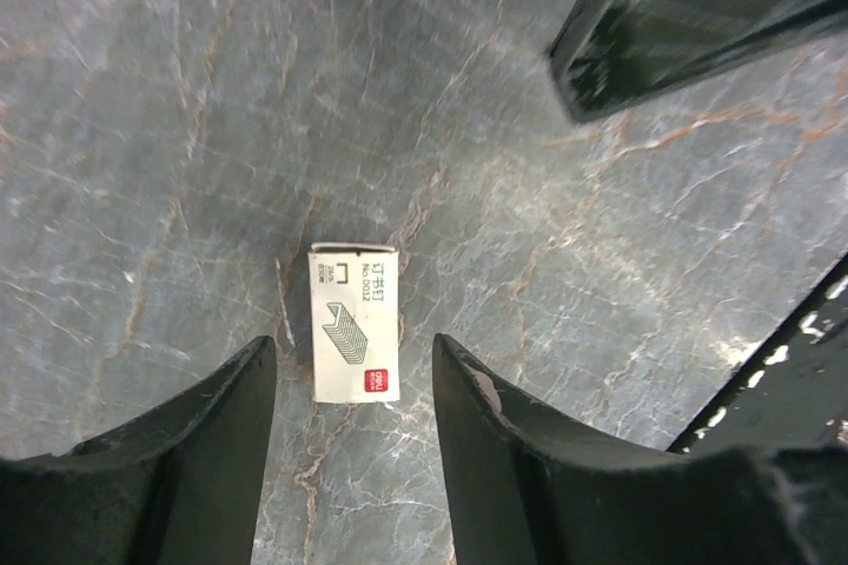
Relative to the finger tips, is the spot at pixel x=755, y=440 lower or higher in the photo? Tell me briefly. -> The spot at pixel x=755, y=440 is lower in the photo.
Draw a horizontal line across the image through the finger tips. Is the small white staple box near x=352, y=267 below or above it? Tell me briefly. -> The small white staple box near x=352, y=267 appears above the finger tips in the image.
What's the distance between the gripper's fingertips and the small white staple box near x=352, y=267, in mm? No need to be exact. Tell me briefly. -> 35 millimetres from the fingertips.
